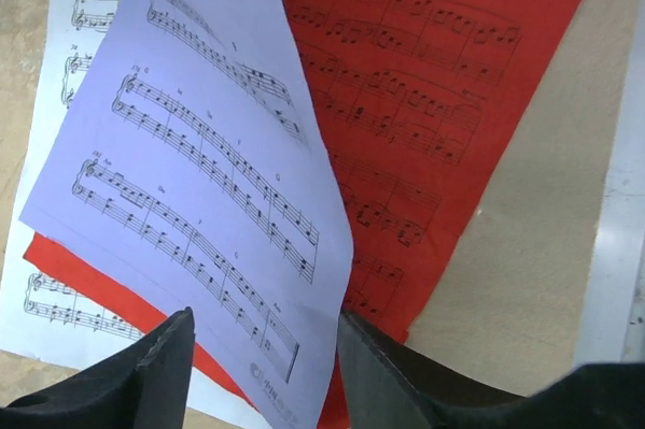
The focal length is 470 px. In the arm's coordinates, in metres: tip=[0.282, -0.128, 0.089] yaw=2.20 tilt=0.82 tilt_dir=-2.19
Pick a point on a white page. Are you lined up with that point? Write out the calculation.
White page: at (188, 166)
Going straight down, the gripper lands at: (318, 289)
Offset right in the picture ≈ -0.068 m
Offset up in the picture ≈ 0.062 m
Picture right, in the arm's axes = (cos(yaw), sin(yaw)) = (cos(2.20), sin(2.20)) = (-0.589, 0.808)
Picture up, in the arm's axes = (-sin(yaw), cos(yaw)) = (-0.808, -0.589)
Move = offset right × picture right + offset up × picture up = -0.068 × (-0.589, 0.808) + 0.062 × (-0.808, -0.589) = (-0.010, -0.091) m
Goal = tip + move = (0.282, -0.128) + (-0.010, -0.091) = (0.272, -0.219) m
Length of the move = √((-0.010)² + (-0.091)²) = 0.092 m
Lined up (within 0.02 m)? 0.092 ≥ 0.02, so no
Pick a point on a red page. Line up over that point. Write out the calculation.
Red page: at (430, 23)
Going straight down, the gripper lands at: (318, 289)
Offset right in the picture ≈ 0.052 m
Offset up in the picture ≈ 0.119 m
Picture right, in the arm's axes = (cos(yaw), sin(yaw)) = (cos(2.20), sin(2.20)) = (-0.589, 0.808)
Picture up, in the arm's axes = (-sin(yaw), cos(yaw)) = (-0.808, -0.589)
Move = offset right × picture right + offset up × picture up = 0.052 × (-0.589, 0.808) + 0.119 × (-0.808, -0.589) = (-0.127, -0.028) m
Goal = tip + move = (0.282, -0.128) + (-0.127, -0.028) = (0.155, -0.156) m
Length of the move = √((-0.127)² + (-0.028)²) = 0.130 m
Already lined up (within 0.02 m)? 0.130 ≥ 0.02, so no
